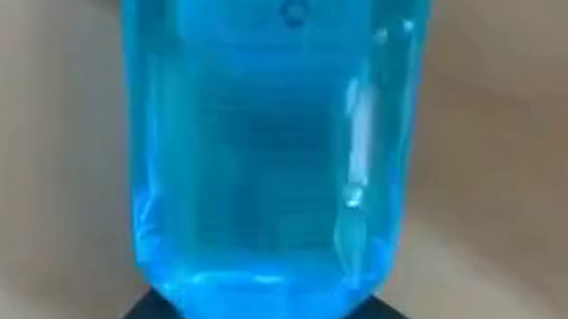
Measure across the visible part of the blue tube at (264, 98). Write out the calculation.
True size ≈ 3.3 cm
Opposite edges: (131, 98), (413, 98)
Size in the image = 413 - 131 = 282 px
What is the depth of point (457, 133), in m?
0.100
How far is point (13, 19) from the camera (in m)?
0.098
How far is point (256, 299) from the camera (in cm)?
8.3
